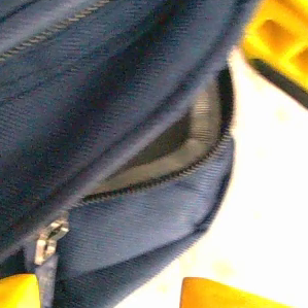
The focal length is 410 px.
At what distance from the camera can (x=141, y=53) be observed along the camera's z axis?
10.7 centimetres

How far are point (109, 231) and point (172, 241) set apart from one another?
0.025m

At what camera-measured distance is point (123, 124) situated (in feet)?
0.344

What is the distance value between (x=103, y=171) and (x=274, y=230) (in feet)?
0.982

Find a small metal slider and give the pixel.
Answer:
(49, 241)

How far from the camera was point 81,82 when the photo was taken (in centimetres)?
10.6

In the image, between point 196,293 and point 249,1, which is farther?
point 249,1

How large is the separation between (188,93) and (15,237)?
0.192 feet

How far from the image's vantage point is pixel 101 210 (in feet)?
0.423

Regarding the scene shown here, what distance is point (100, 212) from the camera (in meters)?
0.129

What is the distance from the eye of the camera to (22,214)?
105 mm

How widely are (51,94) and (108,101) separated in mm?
15

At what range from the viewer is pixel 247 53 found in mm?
129

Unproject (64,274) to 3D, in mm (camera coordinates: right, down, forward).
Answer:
(-30, 40, 132)

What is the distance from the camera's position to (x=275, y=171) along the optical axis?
1.317ft

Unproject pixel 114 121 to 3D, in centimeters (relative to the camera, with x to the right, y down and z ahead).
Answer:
(-1.0, -0.8, 10.5)

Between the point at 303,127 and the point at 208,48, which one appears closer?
the point at 208,48
